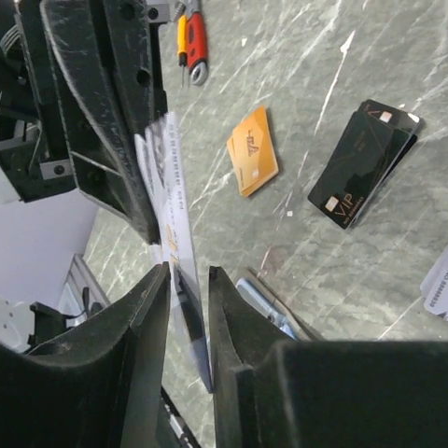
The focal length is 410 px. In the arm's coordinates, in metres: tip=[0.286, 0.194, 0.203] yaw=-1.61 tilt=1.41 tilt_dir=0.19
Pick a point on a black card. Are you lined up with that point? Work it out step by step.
Black card: pixel (378, 135)
Going straight down, the gripper lands at: (444, 326)
Gap right in the picture: about -0.011 m
Gap up in the picture: about 0.147 m
Picture right, in the arm's axes = (cos(yaw), sin(yaw)) = (cos(-1.61), sin(-1.61)) = (-0.039, -0.999)
Picture up, in the arm's axes = (-sin(yaw), cos(yaw)) = (0.999, -0.039)
Move = gap right * picture right + gap up * picture up = -0.011 * (-0.039, -0.999) + 0.147 * (0.999, -0.039) = (0.147, 0.005) m
New position = tip + move = (0.286, 0.194) + (0.147, 0.005) = (0.433, 0.199) m
Length of the move = sqrt(0.147^2 + 0.005^2) = 0.147 m
Lined up (within 0.02 m)? 0.147 >= 0.02, so no
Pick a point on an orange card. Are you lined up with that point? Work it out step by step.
Orange card: pixel (252, 154)
Going straight down, the gripper lands at: (444, 326)
Gap right in the picture: about -0.150 m
Gap up in the picture: about 0.203 m
Picture right, in the arm's axes = (cos(yaw), sin(yaw)) = (cos(-1.61), sin(-1.61)) = (-0.039, -0.999)
Picture up, in the arm's axes = (-sin(yaw), cos(yaw)) = (0.999, -0.039)
Move = gap right * picture right + gap up * picture up = -0.150 * (-0.039, -0.999) + 0.203 * (0.999, -0.039) = (0.209, 0.142) m
New position = tip + move = (0.286, 0.194) + (0.209, 0.142) = (0.495, 0.336) m
Length of the move = sqrt(0.209^2 + 0.142^2) = 0.253 m
Lined up (within 0.02 m)? 0.253 >= 0.02, so no
